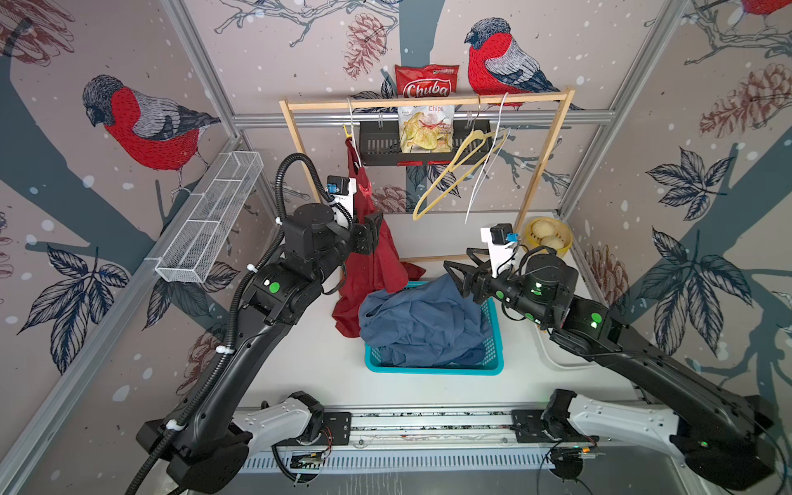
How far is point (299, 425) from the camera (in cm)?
61.7
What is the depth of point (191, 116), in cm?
80.8
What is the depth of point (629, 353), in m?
0.430
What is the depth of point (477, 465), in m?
0.707
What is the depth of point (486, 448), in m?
0.734
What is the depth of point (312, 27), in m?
0.787
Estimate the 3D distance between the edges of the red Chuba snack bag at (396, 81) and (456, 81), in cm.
17.4
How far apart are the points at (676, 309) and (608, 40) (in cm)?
73.0
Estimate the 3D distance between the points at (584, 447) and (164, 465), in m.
0.996
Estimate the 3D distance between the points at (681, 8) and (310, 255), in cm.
103.3
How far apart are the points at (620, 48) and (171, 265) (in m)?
1.274
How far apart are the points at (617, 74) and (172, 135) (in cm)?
122.4
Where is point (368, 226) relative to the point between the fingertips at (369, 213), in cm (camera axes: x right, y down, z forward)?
0.9, 3.1, -9.8
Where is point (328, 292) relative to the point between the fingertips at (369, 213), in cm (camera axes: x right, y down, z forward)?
-6.1, 14.8, -9.9
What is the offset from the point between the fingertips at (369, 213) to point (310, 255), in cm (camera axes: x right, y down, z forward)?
-6.5, 7.8, -19.1
